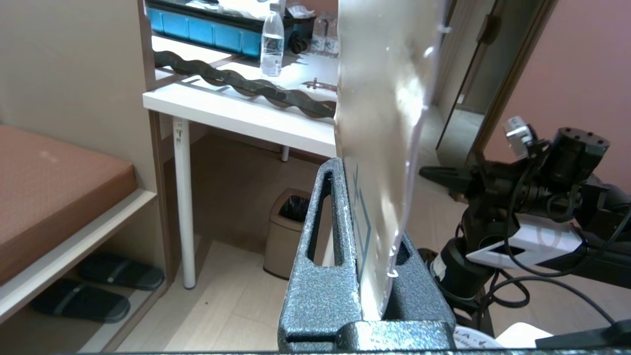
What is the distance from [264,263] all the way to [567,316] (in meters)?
1.384

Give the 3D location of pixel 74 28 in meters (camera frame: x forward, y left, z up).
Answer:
(0.690, 0.531, 0.343)

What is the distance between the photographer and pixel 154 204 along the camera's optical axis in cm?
90.3

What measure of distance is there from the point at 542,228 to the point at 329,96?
53.0cm

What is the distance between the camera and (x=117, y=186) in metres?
0.794

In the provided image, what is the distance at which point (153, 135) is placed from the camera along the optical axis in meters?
0.793

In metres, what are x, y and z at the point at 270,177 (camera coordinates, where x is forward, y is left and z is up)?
(1.796, 0.256, 0.039)

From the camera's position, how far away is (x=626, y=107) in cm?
155.7

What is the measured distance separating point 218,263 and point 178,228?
22.2cm

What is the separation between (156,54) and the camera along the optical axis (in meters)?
0.805

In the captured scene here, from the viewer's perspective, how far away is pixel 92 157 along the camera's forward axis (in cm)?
81.8

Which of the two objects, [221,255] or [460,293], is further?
[221,255]

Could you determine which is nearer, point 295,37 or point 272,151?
point 295,37

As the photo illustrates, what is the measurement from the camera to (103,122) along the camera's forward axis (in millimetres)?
800

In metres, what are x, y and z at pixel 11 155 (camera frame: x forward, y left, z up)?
(0.754, 0.731, 0.071)

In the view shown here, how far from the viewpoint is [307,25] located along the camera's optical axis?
1.351m

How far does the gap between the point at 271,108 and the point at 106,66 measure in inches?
15.18

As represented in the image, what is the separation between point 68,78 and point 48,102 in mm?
115

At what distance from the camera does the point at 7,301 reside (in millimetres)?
559

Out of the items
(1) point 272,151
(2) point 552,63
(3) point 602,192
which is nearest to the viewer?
(3) point 602,192

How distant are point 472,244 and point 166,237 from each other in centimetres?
87.3

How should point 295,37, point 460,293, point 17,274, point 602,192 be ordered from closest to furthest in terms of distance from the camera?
point 602,192, point 460,293, point 17,274, point 295,37

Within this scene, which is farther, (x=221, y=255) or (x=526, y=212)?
(x=221, y=255)
